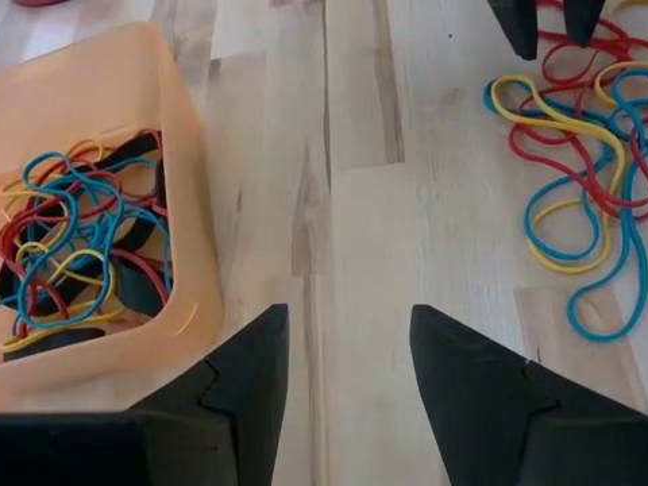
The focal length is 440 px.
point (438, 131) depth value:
25 centimetres
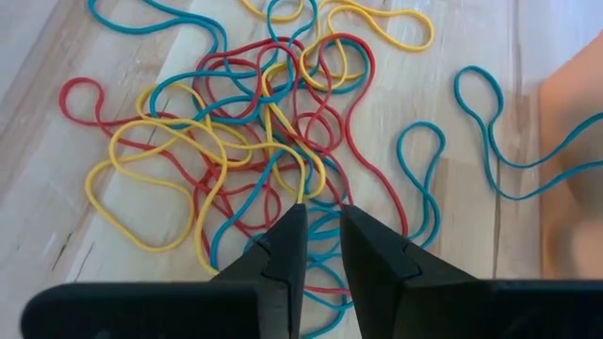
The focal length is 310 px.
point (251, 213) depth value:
17 centimetres
